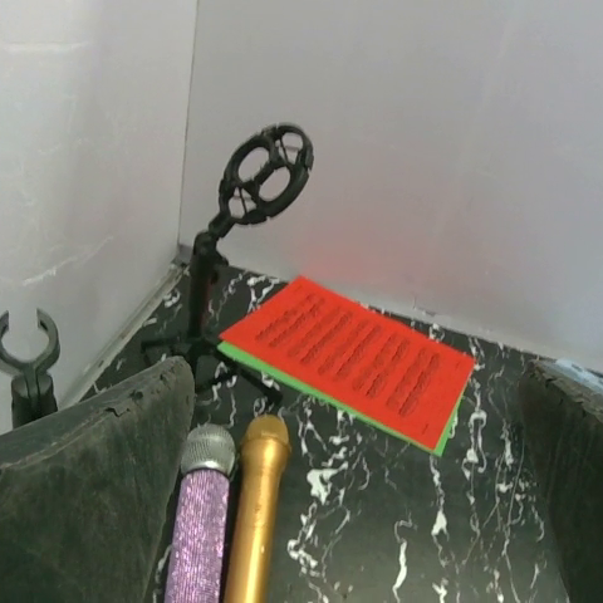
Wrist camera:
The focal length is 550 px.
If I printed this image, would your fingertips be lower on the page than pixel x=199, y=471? no
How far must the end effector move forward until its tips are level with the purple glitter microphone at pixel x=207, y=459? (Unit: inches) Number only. 4.7
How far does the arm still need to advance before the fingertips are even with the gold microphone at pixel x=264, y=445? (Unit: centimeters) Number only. 14.2
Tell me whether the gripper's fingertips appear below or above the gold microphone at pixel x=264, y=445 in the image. above
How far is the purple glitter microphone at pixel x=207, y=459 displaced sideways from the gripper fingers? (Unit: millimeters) left 135
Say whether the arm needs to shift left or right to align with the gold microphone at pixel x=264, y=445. left
